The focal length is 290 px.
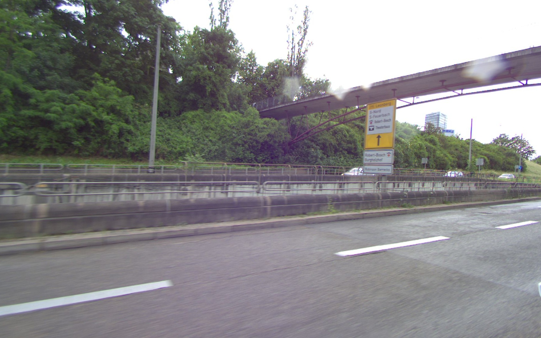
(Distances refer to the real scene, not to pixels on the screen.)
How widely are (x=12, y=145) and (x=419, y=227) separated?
25.5m

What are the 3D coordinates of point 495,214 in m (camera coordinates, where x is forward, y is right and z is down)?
(10.79, 8.41, 1.64)

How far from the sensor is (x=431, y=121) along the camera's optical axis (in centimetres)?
6581

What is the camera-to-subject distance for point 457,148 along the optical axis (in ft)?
206

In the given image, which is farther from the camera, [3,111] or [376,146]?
[3,111]

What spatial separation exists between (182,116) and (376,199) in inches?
952

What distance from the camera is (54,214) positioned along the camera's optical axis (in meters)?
5.80

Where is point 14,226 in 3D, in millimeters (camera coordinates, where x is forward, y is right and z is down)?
(5491, -4829, 1050)

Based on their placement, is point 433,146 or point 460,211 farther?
point 433,146

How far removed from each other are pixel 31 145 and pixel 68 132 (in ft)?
8.02

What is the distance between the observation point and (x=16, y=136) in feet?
67.4

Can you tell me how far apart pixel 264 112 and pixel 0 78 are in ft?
79.9

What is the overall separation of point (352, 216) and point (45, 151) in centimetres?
2266

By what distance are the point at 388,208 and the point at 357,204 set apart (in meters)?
1.72

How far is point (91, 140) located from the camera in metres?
22.9

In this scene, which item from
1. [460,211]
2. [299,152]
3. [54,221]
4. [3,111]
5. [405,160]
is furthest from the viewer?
[405,160]

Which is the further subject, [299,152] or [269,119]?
[299,152]

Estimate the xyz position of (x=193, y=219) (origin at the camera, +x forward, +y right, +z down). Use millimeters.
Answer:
(7232, -1919, 1197)

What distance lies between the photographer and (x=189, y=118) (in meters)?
30.1

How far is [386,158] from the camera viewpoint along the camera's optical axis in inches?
469

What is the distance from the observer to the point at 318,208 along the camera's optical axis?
951 cm

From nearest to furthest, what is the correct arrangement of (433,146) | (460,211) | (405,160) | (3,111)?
(460,211) < (3,111) < (405,160) < (433,146)

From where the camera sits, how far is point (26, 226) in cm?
554
